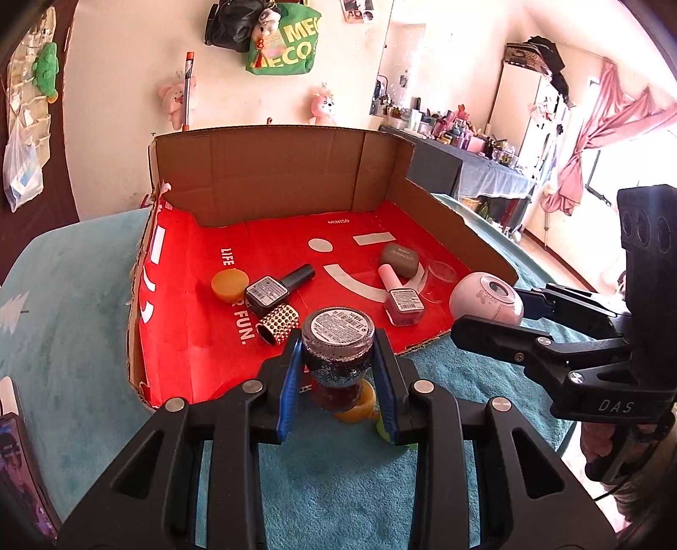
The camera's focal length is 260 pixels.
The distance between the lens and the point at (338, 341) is 3.8 inches.
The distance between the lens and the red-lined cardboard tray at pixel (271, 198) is 13.5 inches.
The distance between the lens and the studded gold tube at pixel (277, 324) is 7.8 inches.
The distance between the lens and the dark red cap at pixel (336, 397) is 4.3 inches.
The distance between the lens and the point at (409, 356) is 8.9 inches.
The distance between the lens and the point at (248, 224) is 13.4 inches.
